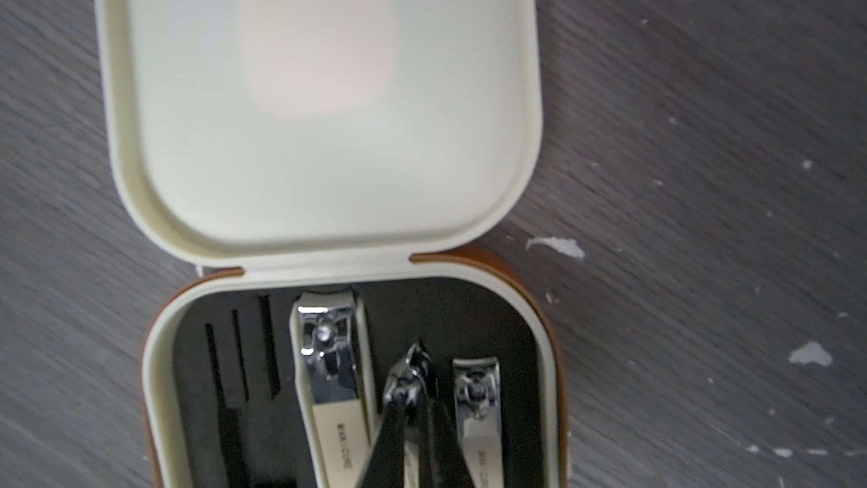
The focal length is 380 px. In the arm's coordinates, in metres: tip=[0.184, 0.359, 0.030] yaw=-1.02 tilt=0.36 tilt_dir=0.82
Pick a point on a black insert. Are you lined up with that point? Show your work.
Black insert: at (227, 414)
Spot straight below the gripper: (430, 414)
Error right in the image ≈ -0.055 m
Error up in the image ≈ -0.005 m
Image right, in the arm's axes = (cos(yaw), sin(yaw)) = (cos(-1.02), sin(-1.02)) = (0.523, -0.852)
Image up, in the arm's axes = (-sin(yaw), cos(yaw)) = (0.852, 0.523)
Move = error right × image right + error up × image up = -0.055 × (0.523, -0.852) + (-0.005) × (0.852, 0.523) = (-0.033, 0.044) m
New position = tip + move = (0.184, 0.359) + (-0.033, 0.044) = (0.151, 0.403) m
Length of the move = √((-0.033)² + 0.044²) = 0.055 m
Lined up (within 0.02 m)? 0.055 ≥ 0.02, so no
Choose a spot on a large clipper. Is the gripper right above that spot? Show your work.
Large clipper: at (332, 372)
Spot straight below the gripper: (430, 414)
Error right in the image ≈ -0.024 m
Error up in the image ≈ 0.011 m
Image right, in the arm's axes = (cos(yaw), sin(yaw)) = (cos(-1.02), sin(-1.02)) = (0.523, -0.852)
Image up, in the arm's axes = (-sin(yaw), cos(yaw)) = (0.852, 0.523)
Move = error right × image right + error up × image up = -0.024 × (0.523, -0.852) + 0.011 × (0.852, 0.523) = (-0.003, 0.026) m
New position = tip + move = (0.184, 0.359) + (-0.003, 0.026) = (0.181, 0.385) m
Length of the move = √((-0.003)² + 0.026²) = 0.026 m
Lined up (within 0.02 m)? 0.026 ≥ 0.02, so no
